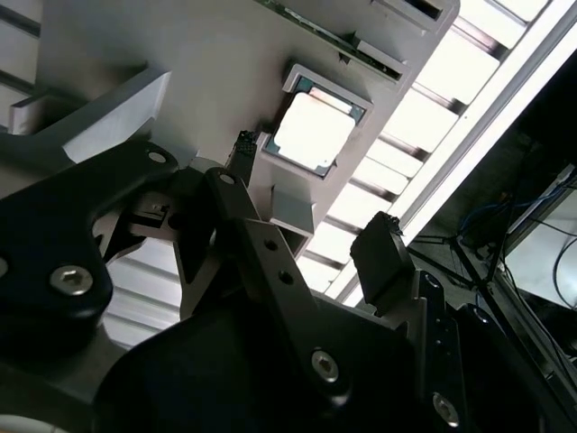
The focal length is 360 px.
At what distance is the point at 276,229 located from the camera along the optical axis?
95mm

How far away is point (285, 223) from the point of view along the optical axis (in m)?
0.241

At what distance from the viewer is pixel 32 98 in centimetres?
21.2

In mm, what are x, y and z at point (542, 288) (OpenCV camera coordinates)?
(938, 270, 1300)

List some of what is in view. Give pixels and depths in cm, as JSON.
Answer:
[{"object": "cpu", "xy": [313, 131], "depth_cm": 23.0}]

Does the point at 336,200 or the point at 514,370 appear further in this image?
the point at 336,200

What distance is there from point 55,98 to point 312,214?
191mm

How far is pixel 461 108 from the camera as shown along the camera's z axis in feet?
0.805

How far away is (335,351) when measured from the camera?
0.067 metres

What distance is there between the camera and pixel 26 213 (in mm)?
68

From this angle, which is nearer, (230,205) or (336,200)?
(230,205)

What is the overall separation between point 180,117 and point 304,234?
0.115 m

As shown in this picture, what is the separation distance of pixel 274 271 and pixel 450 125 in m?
0.220

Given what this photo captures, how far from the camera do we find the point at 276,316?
0.069 metres

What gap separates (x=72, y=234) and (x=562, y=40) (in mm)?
283

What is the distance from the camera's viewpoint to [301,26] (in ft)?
0.630

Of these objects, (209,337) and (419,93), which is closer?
(209,337)

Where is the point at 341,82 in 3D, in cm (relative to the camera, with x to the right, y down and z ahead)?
(3.5, -8.4, 22.7)
